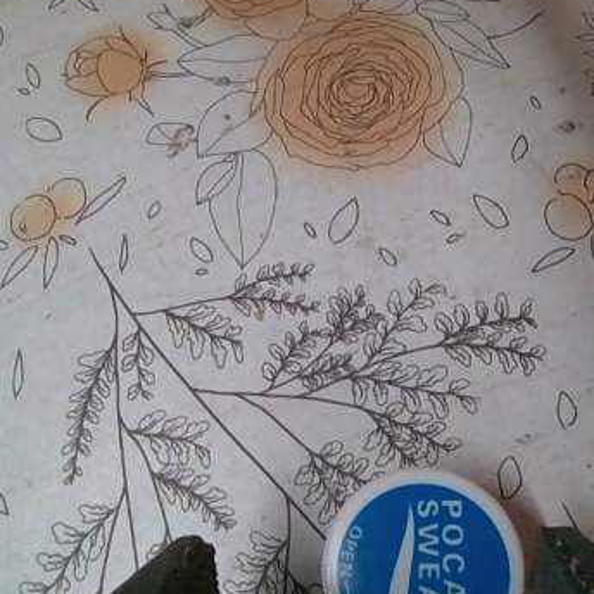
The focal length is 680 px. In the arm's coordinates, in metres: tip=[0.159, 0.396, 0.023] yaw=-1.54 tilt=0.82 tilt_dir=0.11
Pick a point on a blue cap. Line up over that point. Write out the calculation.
Blue cap: pixel (422, 575)
Going straight down, the gripper lands at: (377, 564)
Error right in the picture ~ 0.007 m
Error up in the picture ~ -0.001 m
Picture right, in the arm's axes = (cos(yaw), sin(yaw)) = (cos(-1.54), sin(-1.54)) = (0.031, -1.000)
Picture up, in the arm's axes = (-sin(yaw), cos(yaw)) = (1.000, 0.031)
Move = error right * picture right + error up * picture up = 0.007 * (0.031, -1.000) + (-0.001) * (1.000, 0.031) = (-0.001, -0.007) m
Goal = tip + move = (0.159, 0.396) + (-0.001, -0.007) = (0.158, 0.389) m
Distance to move = sqrt((-0.001)**2 + (-0.007)**2) = 0.007 m
Lined up already (within 0.02 m)? 0.007 < 0.02, so yes
